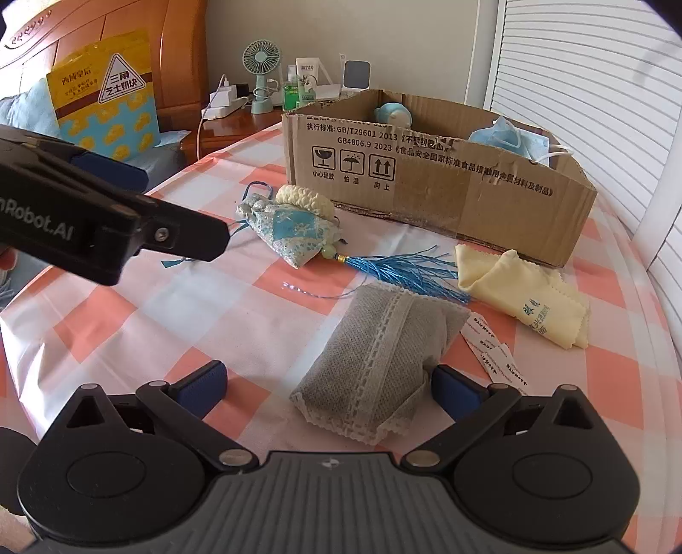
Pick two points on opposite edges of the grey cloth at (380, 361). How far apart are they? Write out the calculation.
Real span ≈ 5.2 cm
Endpoints: (331, 335), (427, 386)
Span in the image = √((427 - 331)² + (386 - 335)²) = 109 px
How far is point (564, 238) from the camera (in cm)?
19.0
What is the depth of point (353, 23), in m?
0.696
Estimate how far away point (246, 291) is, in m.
0.197
